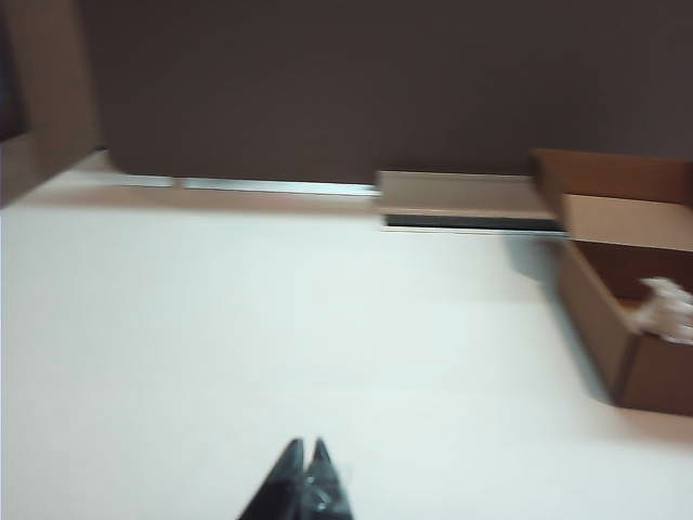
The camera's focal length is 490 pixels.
[INFO] sensor-to-point (659, 413) distance: 14.5 inches
[INFO] more remote of point (122, 323) and point (654, 490): point (122, 323)
[INFO] point (114, 289) depth from viewpoint: 19.3 inches
[INFO] camera distance point (318, 308) minus point (263, 472): 7.0 inches
[INFO] true distance point (654, 490) to point (114, 289): 18.8 inches
[INFO] viewer distance to point (618, 456): 12.9 inches
[INFO] point (659, 413) / point (263, 472) distance: 11.5 inches
